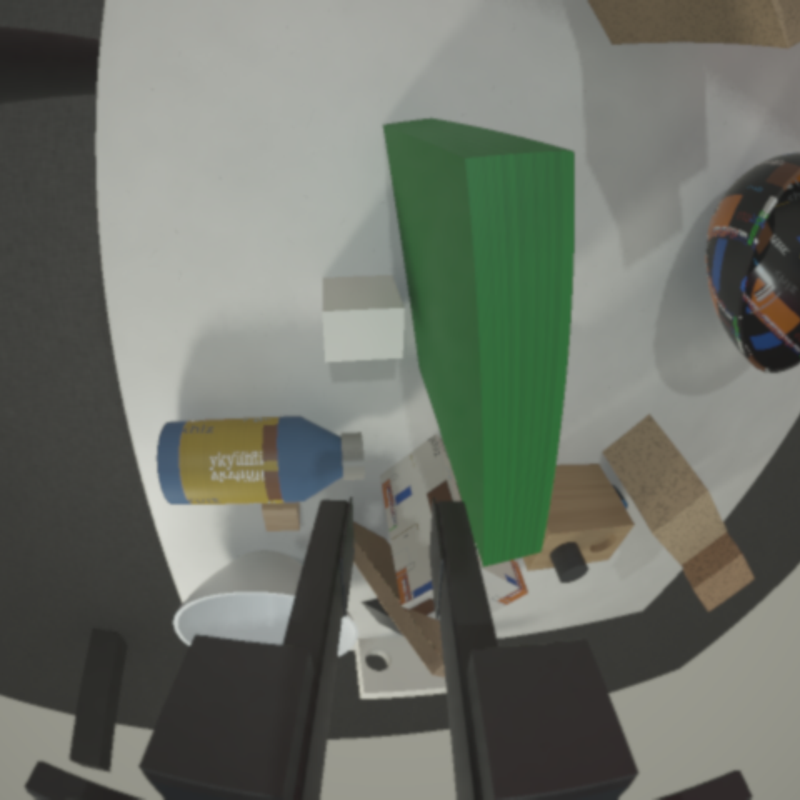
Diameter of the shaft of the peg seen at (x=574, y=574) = 1 in
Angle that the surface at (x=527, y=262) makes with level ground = 0°
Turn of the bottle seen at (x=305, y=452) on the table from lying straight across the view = 3°
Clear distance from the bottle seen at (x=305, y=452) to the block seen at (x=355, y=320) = 2 in
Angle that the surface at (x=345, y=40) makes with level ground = 0°
